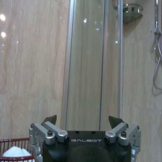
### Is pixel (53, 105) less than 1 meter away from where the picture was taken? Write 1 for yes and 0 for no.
1

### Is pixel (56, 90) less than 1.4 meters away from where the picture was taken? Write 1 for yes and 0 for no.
1

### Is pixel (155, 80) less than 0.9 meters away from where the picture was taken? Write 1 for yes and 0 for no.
0

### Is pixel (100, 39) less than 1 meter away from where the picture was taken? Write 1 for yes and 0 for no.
1

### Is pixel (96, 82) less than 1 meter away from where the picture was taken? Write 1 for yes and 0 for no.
1

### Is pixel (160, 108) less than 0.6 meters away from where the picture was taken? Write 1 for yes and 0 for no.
0

